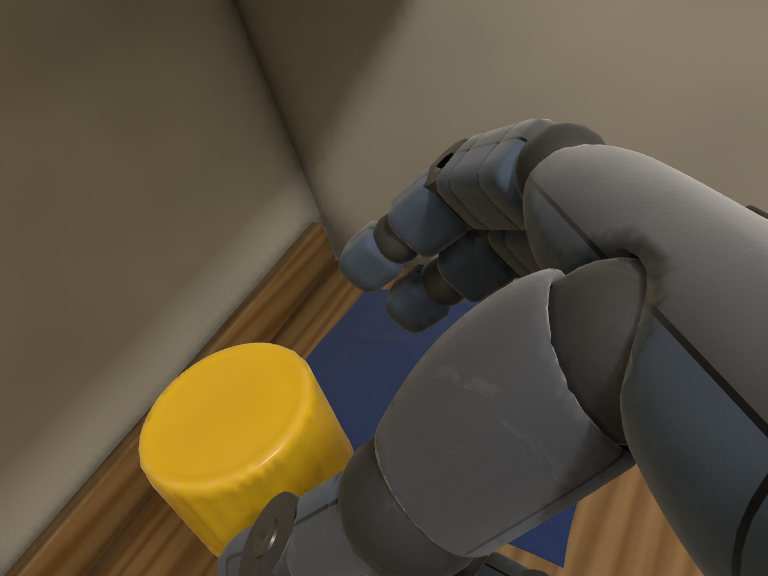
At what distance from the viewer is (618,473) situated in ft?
0.25

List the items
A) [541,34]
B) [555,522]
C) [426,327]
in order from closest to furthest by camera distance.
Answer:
[426,327] → [555,522] → [541,34]

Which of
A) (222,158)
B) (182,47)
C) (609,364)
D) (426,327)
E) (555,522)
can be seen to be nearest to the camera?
(609,364)

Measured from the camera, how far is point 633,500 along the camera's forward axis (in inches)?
15.18

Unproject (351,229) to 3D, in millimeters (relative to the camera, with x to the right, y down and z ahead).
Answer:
(-34, -62, 653)

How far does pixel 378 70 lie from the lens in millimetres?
503

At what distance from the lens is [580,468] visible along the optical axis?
7.2cm

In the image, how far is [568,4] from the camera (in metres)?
0.40

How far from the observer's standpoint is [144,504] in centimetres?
48.8

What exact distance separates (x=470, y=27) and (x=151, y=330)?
33.4 centimetres

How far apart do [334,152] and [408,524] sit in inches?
20.95

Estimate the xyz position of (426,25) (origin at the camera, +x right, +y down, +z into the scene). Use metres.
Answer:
(0.031, -0.194, 0.458)

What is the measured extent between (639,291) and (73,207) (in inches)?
17.01

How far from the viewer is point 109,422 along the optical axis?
46.8 centimetres

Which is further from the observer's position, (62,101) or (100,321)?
(100,321)

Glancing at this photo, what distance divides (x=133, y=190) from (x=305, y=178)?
8.06 inches

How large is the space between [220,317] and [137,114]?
0.19 m

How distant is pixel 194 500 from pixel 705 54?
395 millimetres

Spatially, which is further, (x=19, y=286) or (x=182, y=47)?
(x=182, y=47)

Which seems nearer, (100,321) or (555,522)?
(555,522)

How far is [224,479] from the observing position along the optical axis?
14.3 centimetres

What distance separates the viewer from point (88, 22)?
417 mm

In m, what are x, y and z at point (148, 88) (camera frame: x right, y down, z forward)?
(-0.176, -0.149, 0.463)
